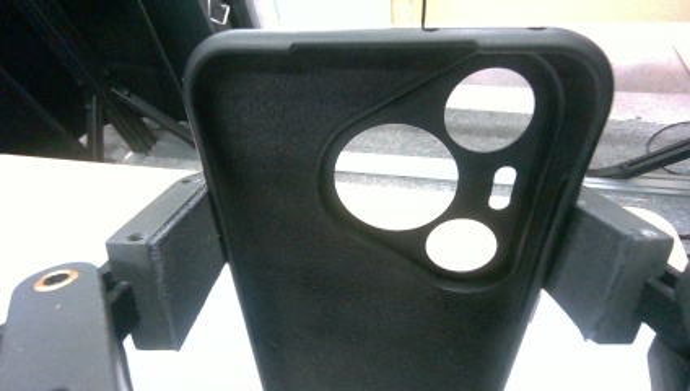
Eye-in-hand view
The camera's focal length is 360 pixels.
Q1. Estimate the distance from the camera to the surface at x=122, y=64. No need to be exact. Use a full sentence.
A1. Along the camera's viewing axis, the surface at x=122, y=64 is 1217 mm out.

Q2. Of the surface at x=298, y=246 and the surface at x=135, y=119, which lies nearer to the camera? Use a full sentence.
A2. When the surface at x=298, y=246 and the surface at x=135, y=119 are compared by distance to the camera, the closer is the surface at x=298, y=246.

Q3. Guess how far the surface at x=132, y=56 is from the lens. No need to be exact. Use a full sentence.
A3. In camera coordinates, the surface at x=132, y=56 has a depth of 1175 mm.

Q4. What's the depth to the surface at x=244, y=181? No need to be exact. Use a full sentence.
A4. The surface at x=244, y=181 appears at a camera distance of 79 mm.

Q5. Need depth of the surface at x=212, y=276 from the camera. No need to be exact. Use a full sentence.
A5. The surface at x=212, y=276 appears at a camera distance of 86 mm.

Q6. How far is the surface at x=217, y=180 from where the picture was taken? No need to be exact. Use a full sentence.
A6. The distance from the camera to the surface at x=217, y=180 comes out to 79 mm.

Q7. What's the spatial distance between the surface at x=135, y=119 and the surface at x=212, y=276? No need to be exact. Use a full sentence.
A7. The actual distance between the surface at x=135, y=119 and the surface at x=212, y=276 is close to 1554 mm.

